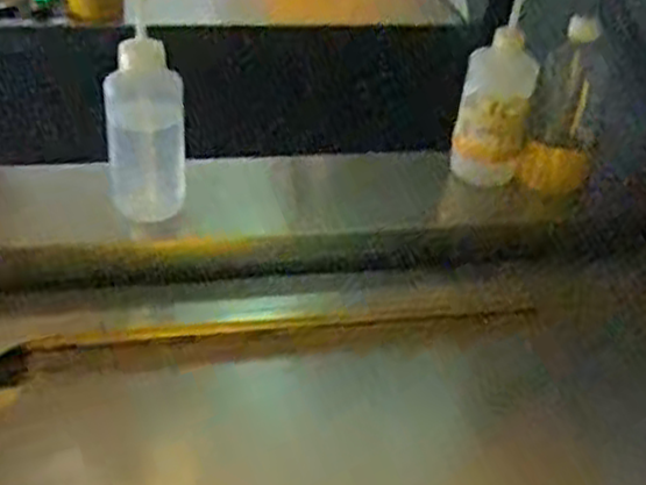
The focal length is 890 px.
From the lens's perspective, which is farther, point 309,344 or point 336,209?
point 336,209

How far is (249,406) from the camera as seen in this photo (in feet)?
2.949

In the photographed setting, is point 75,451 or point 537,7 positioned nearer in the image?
point 75,451

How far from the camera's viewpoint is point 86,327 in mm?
830

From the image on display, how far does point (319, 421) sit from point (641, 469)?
1.065ft

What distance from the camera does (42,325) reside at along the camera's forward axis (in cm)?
82.7

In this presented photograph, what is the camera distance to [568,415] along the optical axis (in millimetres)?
914

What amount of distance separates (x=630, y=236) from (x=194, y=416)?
490 millimetres

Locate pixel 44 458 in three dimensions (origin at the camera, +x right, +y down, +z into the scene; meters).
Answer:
(-0.275, 0.214, 0.882)

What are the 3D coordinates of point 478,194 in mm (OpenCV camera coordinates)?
(182, -56, 1041)

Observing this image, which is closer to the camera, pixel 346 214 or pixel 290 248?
pixel 290 248

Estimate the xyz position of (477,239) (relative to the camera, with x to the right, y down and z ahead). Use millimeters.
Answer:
(160, -4, 927)

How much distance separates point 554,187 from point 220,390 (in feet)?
1.425

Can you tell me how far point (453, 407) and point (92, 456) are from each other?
0.367 m

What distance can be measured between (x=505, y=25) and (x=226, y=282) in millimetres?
412

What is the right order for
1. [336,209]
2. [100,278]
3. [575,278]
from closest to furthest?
[100,278] < [575,278] < [336,209]

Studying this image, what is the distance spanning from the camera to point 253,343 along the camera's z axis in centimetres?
87.4

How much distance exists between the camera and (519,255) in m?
0.938

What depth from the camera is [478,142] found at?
102.3cm

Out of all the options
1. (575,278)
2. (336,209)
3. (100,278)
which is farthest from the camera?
(336,209)

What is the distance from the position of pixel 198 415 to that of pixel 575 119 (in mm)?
510

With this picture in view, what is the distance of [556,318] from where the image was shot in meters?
0.924

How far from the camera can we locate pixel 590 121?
0.962 meters
